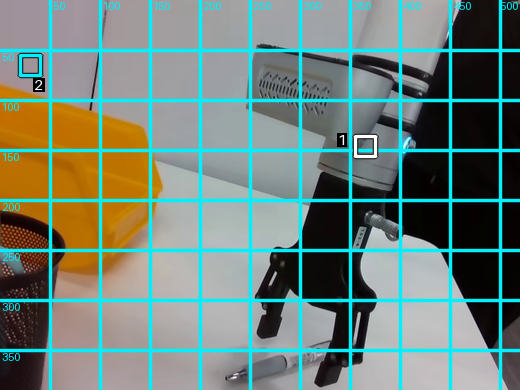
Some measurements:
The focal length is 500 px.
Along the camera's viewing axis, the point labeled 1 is 30.1 centimetres out.
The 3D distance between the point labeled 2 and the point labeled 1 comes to 49.1 centimetres.
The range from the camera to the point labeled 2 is 62.4 centimetres.
